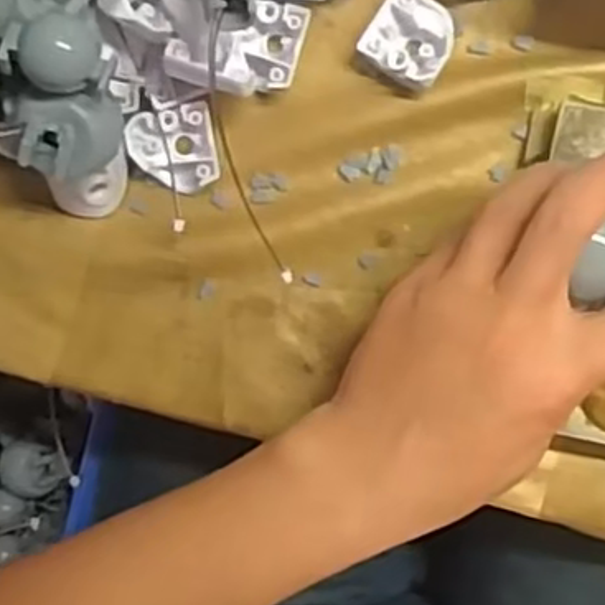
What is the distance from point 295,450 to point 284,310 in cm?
8.7

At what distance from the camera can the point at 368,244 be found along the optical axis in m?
0.376

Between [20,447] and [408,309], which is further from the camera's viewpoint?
[20,447]

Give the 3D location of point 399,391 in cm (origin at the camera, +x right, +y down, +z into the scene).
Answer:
(3.0, 2.7, 29.9)

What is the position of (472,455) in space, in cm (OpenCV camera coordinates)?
(5.2, 4.7, 29.7)

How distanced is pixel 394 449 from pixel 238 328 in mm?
109

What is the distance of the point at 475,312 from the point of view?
29.0 centimetres

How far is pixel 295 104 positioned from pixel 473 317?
12.9cm

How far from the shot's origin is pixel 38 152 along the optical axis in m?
0.336

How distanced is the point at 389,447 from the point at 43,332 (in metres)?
0.167

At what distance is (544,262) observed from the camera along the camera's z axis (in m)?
0.285

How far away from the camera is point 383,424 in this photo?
0.299m

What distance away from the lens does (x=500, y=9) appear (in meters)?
0.364

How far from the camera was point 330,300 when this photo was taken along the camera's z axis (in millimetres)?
381

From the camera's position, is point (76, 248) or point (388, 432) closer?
point (388, 432)

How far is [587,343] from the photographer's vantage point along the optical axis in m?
0.288

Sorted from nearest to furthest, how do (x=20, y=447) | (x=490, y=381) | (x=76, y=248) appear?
(x=490, y=381) < (x=76, y=248) < (x=20, y=447)

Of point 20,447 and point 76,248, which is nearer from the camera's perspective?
point 76,248

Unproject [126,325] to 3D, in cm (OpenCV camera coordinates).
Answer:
(-7.0, 0.9, 39.4)

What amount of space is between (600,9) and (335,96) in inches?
4.05

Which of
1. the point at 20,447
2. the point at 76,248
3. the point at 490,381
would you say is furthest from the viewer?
the point at 20,447

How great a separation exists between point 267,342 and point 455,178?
9.6 cm

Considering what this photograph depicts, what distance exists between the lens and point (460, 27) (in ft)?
1.196
